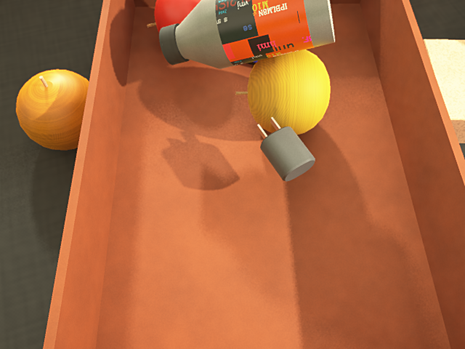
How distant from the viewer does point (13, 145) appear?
35.9 cm

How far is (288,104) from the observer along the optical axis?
0.305m

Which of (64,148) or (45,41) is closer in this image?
(64,148)

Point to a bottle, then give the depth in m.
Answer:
[247, 31], 0.281 m

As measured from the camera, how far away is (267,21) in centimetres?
27.5

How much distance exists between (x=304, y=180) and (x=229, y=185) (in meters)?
0.064

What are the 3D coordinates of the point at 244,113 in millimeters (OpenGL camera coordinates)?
(11, 57, -373)

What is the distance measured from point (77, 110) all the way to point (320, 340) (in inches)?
9.88

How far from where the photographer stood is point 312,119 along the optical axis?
319 millimetres

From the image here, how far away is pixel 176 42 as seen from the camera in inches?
12.22

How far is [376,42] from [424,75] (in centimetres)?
10.8

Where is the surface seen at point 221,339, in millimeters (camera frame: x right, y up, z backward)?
(-8, -116, -281)

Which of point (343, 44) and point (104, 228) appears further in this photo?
point (343, 44)

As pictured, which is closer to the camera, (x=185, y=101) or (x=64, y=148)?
(x=64, y=148)

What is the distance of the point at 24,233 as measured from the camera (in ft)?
1.051

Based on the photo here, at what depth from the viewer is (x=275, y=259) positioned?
1.012 feet

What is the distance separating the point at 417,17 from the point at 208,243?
341 millimetres

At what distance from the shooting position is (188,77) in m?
0.393
